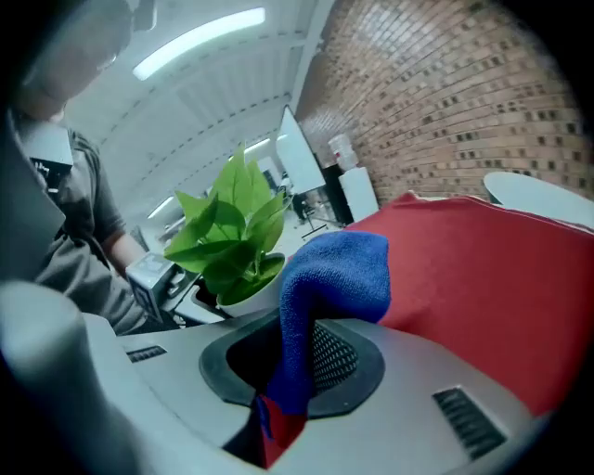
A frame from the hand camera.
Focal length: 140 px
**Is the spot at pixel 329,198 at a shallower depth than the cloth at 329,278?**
no

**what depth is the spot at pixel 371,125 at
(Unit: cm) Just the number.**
127.6

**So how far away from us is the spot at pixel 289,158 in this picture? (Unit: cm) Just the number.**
209.3

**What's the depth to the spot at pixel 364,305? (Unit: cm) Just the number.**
8.6

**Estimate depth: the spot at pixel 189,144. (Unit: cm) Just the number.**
271.3

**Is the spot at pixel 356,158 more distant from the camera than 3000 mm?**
no

